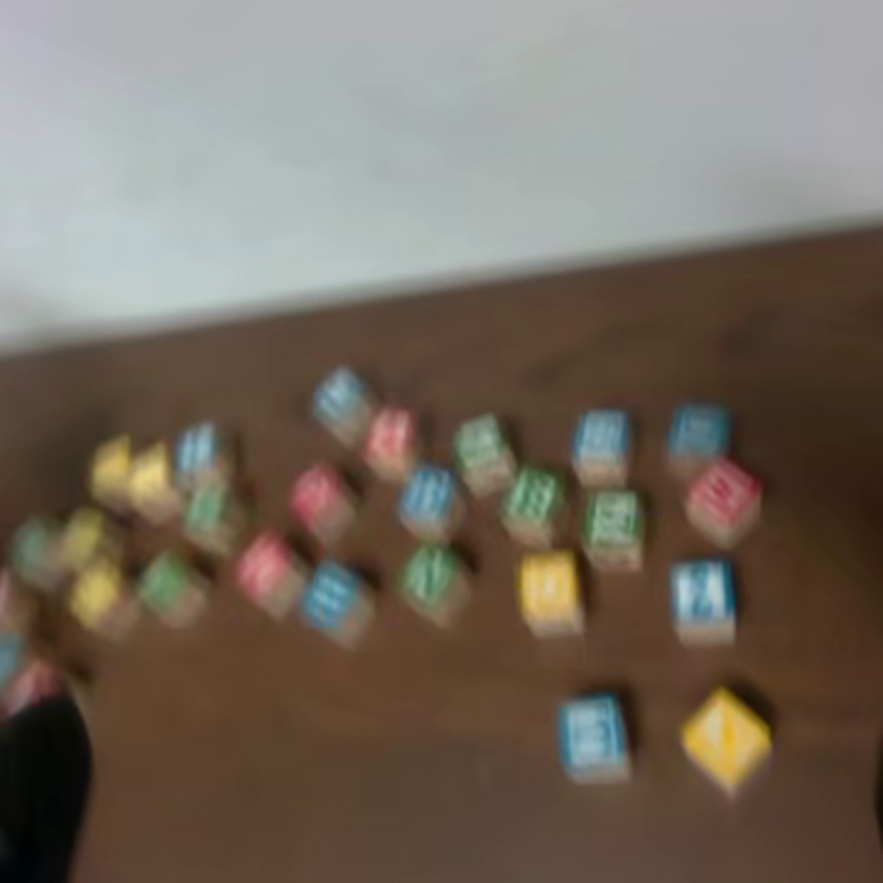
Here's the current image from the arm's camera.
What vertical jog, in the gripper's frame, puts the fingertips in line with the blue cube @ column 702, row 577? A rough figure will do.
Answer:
170 mm down
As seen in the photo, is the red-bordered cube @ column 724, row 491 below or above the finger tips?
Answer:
above
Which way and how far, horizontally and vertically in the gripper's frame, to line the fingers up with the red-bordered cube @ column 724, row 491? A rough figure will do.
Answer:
143 mm to the right and 139 mm down
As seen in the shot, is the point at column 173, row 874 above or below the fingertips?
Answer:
below
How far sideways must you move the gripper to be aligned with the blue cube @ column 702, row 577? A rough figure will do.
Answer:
125 mm to the right
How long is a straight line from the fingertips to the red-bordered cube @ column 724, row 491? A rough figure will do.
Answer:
376 mm
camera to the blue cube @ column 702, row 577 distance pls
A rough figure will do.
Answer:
420 mm
